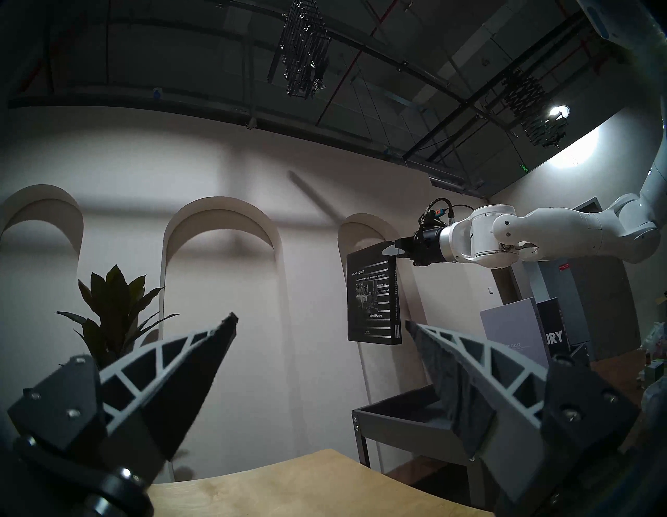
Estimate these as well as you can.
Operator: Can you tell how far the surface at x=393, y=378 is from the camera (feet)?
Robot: Roughly 6.8 ft
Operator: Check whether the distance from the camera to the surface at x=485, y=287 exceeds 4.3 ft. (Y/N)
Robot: Y
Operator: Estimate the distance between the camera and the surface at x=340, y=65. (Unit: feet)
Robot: Roughly 11.5 ft
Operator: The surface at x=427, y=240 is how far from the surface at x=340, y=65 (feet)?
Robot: Roughly 13.5 ft
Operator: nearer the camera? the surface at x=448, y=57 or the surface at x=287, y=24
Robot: The surface at x=287, y=24
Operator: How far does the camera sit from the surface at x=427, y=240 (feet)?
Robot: Roughly 1.7 ft
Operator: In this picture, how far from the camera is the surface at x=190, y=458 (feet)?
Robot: Roughly 4.2 ft
